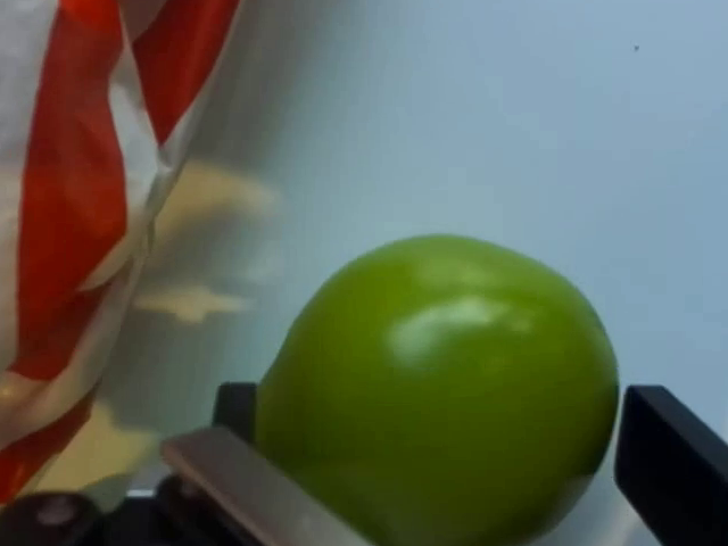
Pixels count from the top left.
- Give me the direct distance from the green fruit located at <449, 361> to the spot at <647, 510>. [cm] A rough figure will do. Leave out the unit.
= 5
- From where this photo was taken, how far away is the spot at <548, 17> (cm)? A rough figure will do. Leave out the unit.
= 19
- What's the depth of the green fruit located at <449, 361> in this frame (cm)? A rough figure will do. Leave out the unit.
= 15
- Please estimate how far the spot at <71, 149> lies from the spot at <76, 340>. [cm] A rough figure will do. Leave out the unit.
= 5
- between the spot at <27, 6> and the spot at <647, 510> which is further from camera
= spot at <647, 510>
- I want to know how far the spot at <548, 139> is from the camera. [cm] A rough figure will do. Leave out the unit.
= 20
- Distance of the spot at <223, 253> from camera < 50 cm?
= yep
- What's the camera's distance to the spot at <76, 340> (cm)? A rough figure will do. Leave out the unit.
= 17
